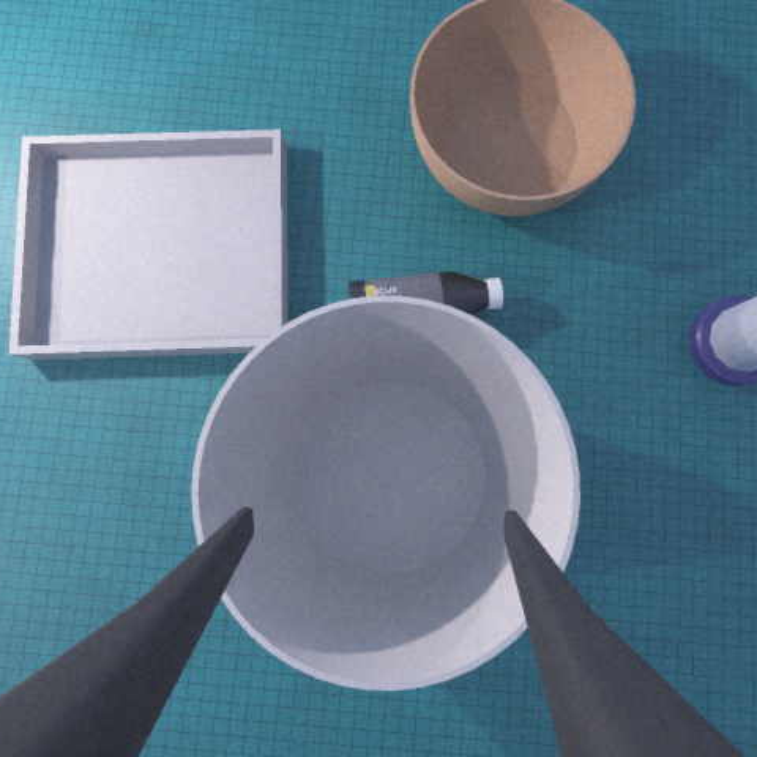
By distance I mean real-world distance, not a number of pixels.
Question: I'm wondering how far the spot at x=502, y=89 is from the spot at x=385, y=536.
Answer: 19.1 in

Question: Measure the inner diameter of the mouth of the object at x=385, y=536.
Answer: 9.4 in

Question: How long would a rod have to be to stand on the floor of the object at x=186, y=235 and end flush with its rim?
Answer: 0.9 in

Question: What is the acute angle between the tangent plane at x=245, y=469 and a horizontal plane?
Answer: 83°

